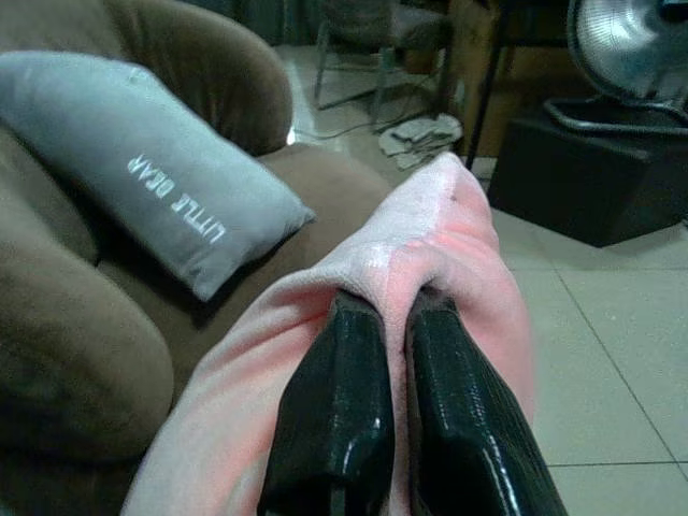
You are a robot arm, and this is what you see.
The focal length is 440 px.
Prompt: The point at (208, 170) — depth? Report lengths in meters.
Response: 0.569m

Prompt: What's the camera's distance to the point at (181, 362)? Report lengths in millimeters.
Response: 537mm

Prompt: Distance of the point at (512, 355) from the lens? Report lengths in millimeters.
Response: 112mm

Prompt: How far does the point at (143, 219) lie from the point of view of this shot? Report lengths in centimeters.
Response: 53.9cm

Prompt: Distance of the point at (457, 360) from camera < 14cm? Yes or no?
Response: yes

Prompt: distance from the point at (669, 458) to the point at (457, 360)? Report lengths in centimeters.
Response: 108.7cm

